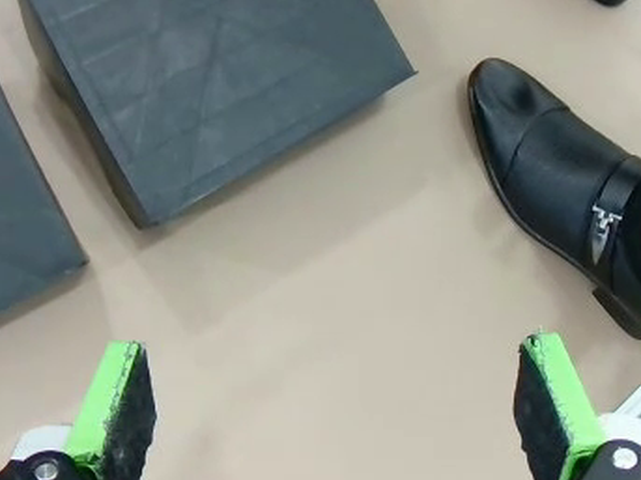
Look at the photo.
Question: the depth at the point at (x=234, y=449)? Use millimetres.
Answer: 443 mm

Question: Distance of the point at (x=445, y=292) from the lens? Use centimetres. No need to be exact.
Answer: 50 cm

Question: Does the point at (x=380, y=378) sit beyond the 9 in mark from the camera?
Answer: Yes

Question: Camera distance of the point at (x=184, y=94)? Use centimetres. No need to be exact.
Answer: 41 cm

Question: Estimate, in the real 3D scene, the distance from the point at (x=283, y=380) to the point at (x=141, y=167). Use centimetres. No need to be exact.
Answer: 17 cm

